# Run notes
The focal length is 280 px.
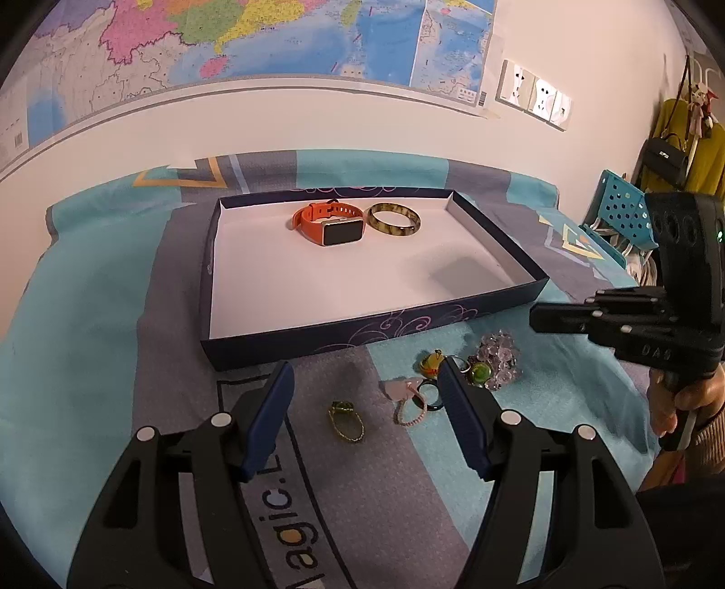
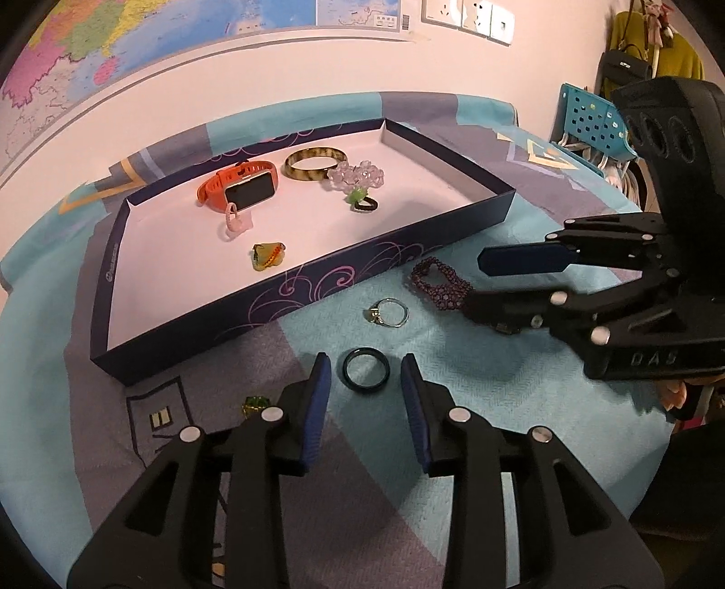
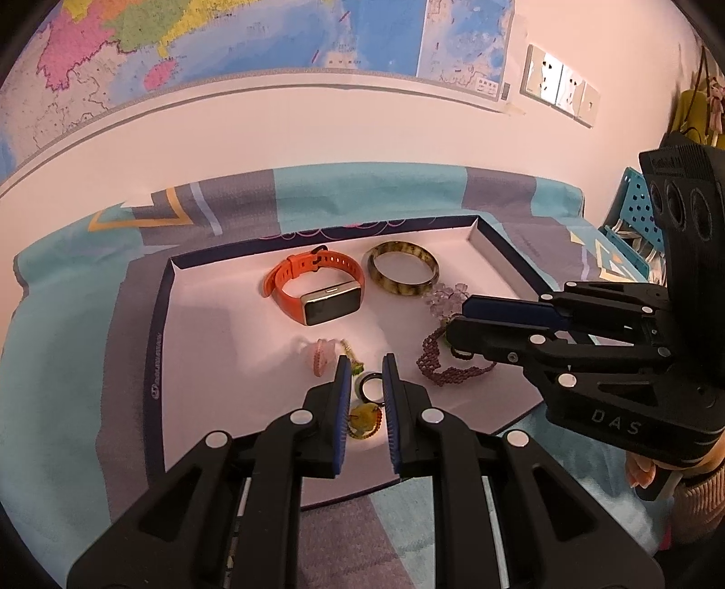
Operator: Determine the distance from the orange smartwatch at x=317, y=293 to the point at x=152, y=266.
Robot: Approximately 180 mm
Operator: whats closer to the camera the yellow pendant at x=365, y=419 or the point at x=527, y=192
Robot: The yellow pendant at x=365, y=419
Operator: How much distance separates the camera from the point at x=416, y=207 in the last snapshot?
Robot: Approximately 346 mm
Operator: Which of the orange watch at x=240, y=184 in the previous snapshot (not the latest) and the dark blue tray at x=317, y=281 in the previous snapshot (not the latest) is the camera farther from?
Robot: The orange watch
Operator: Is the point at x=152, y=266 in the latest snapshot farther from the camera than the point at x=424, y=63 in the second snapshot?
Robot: No
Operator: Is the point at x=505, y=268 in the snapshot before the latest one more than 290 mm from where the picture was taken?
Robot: No
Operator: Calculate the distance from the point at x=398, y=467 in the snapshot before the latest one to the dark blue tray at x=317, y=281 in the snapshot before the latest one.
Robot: Approximately 96 mm
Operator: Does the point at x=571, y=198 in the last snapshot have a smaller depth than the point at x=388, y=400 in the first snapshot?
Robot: No
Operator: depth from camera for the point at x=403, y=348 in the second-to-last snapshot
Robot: Approximately 136 mm
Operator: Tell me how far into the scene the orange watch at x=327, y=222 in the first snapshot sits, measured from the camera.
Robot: Approximately 247 mm
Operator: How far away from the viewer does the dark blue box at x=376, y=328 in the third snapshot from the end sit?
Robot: Approximately 177 mm
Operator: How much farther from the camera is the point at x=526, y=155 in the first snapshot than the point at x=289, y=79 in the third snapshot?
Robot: 267 mm
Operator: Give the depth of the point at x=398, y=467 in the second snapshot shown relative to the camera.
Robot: Approximately 99 mm
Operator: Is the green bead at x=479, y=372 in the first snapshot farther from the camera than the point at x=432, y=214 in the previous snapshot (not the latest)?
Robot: No
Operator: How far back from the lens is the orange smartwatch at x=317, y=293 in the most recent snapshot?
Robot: Approximately 178 mm
